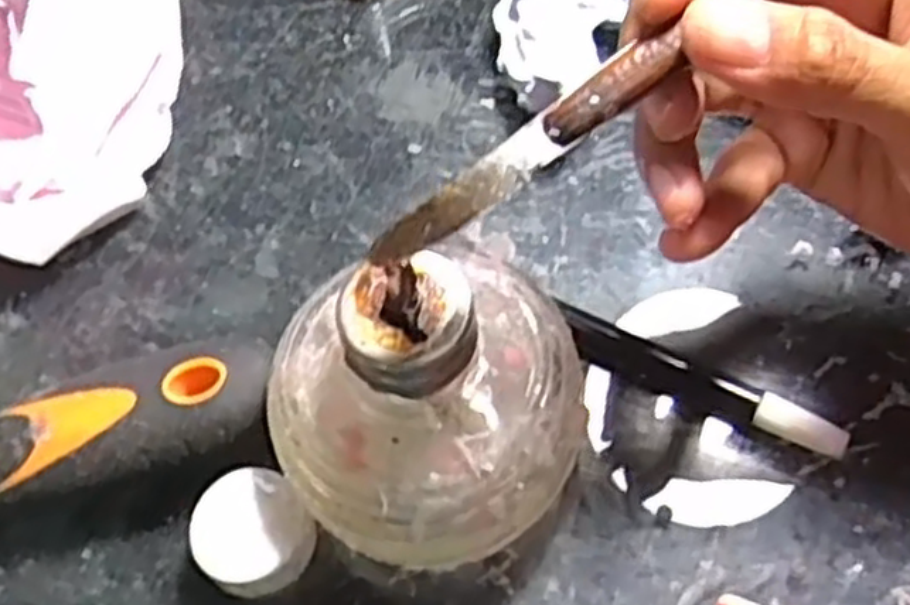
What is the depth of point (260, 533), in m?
0.248
